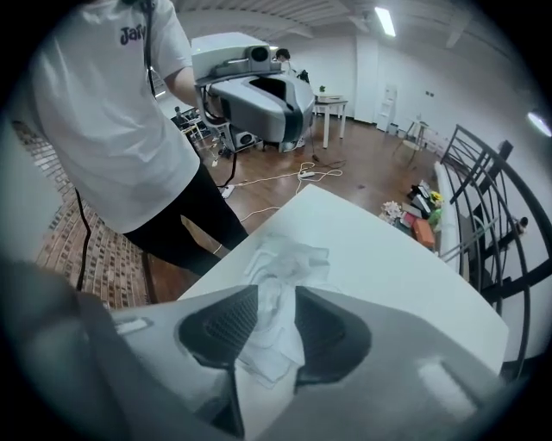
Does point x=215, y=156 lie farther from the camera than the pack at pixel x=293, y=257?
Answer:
yes
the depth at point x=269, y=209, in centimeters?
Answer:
Maybe 138.0 centimeters.
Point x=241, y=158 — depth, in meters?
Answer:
2.283 meters from the camera.
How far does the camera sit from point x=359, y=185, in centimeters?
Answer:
Around 141.9 centimeters.
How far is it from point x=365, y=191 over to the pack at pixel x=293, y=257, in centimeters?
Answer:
Close to 157.0 centimeters.
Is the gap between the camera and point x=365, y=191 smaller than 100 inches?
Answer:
yes
